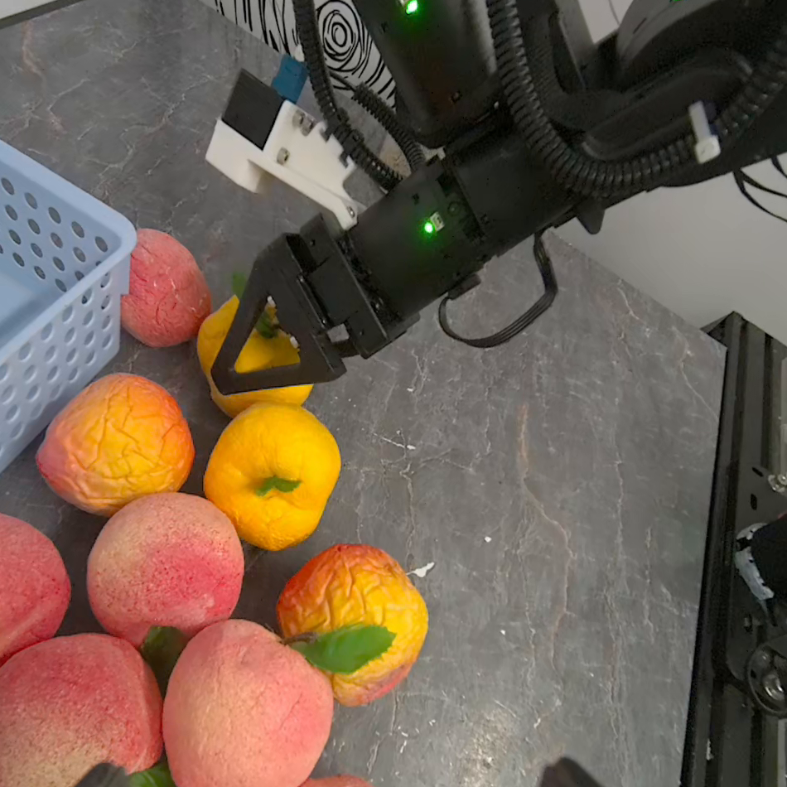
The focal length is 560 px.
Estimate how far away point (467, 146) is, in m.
0.246
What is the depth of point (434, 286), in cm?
27.5
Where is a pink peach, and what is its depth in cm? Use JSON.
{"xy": [168, 549], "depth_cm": 23.3}
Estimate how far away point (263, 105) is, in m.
0.271
